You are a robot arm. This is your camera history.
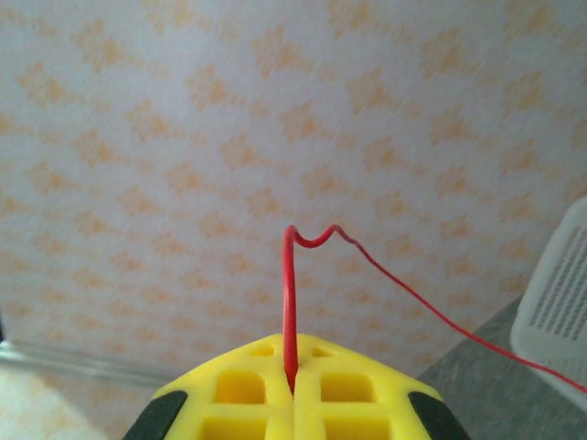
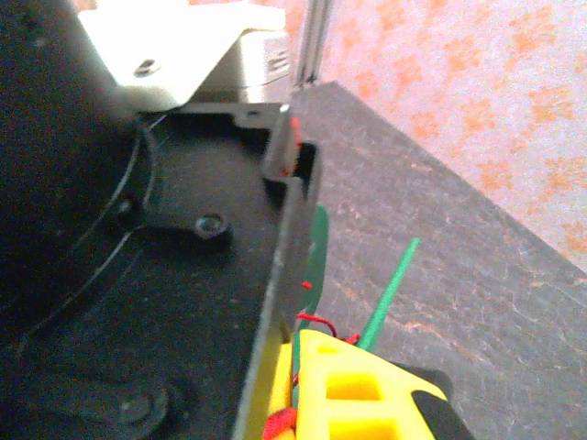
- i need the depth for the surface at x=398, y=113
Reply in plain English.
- Looking through the camera, the surface at x=398, y=113 is about 64.7 cm away.
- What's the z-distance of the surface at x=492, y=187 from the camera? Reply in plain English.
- The depth of the surface at x=492, y=187 is 55.9 cm.
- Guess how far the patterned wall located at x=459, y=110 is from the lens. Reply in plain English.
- The distance from the camera to the patterned wall located at x=459, y=110 is 55.5 cm.
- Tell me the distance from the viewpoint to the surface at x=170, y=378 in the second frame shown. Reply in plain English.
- The camera sees the surface at x=170, y=378 in the second frame shown at a depth of 3.8 cm.
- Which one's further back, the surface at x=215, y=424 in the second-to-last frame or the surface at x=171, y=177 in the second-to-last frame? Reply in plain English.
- Of the surface at x=215, y=424 in the second-to-last frame and the surface at x=171, y=177 in the second-to-last frame, the one sitting further away is the surface at x=171, y=177 in the second-to-last frame.
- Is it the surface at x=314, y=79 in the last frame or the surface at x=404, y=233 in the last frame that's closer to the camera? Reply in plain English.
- Of the surface at x=314, y=79 in the last frame and the surface at x=404, y=233 in the last frame, the lower depth value goes to the surface at x=404, y=233 in the last frame.
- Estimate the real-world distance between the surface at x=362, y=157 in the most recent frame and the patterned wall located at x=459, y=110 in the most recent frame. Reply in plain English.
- The direct distance between the surface at x=362, y=157 in the most recent frame and the patterned wall located at x=459, y=110 in the most recent frame works out to 16.3 cm.
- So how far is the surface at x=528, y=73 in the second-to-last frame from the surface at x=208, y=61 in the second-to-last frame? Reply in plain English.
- Straight-line distance, the surface at x=528, y=73 in the second-to-last frame to the surface at x=208, y=61 in the second-to-last frame: 38.5 cm.
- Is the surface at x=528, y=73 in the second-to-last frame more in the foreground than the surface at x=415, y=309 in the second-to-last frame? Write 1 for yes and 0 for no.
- 1
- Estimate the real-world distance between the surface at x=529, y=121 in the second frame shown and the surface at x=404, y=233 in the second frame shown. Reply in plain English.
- The vector from the surface at x=529, y=121 in the second frame shown to the surface at x=404, y=233 in the second frame shown has a length of 22.8 cm.
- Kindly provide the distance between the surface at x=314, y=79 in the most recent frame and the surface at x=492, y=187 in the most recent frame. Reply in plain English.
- Going straight from the surface at x=314, y=79 in the most recent frame to the surface at x=492, y=187 in the most recent frame covers 42.3 cm.
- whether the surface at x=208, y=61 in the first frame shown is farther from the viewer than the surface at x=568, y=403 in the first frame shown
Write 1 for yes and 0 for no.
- 0
